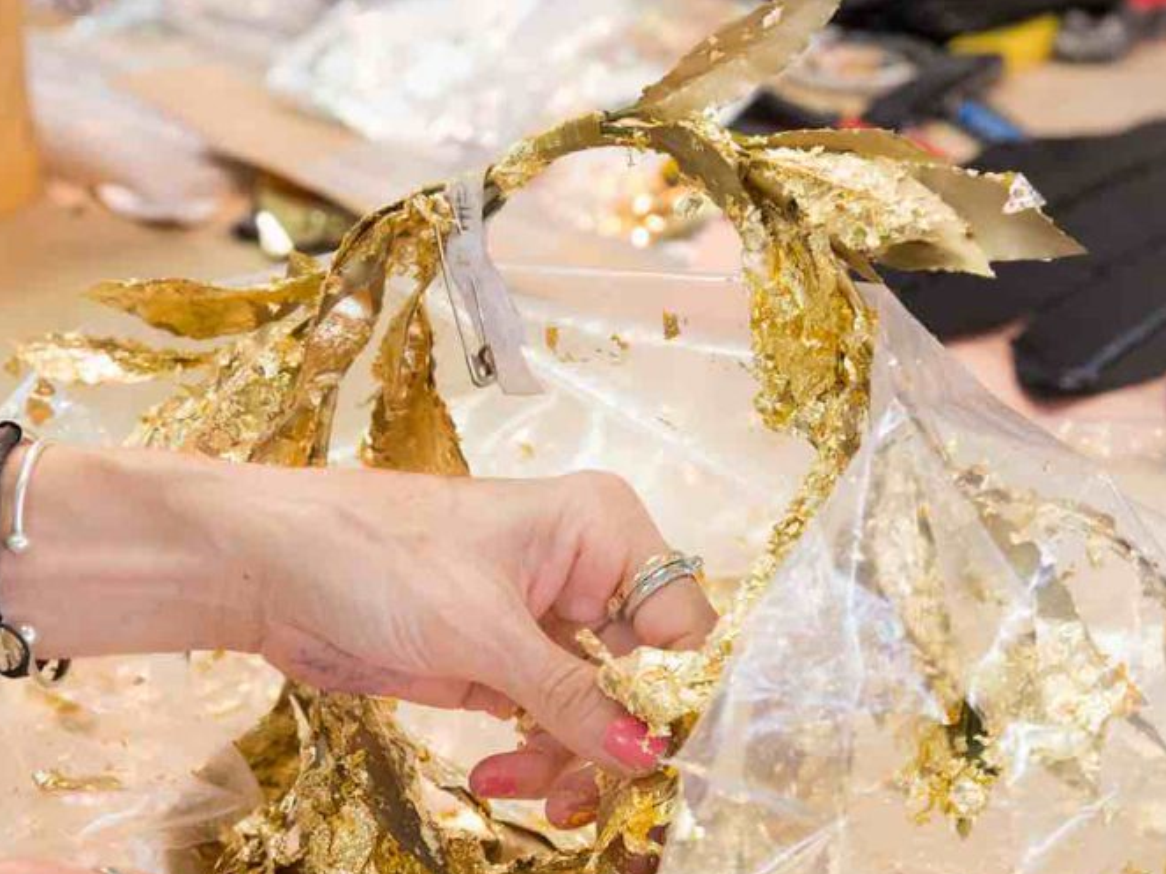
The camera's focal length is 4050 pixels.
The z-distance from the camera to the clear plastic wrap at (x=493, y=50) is 147 cm.
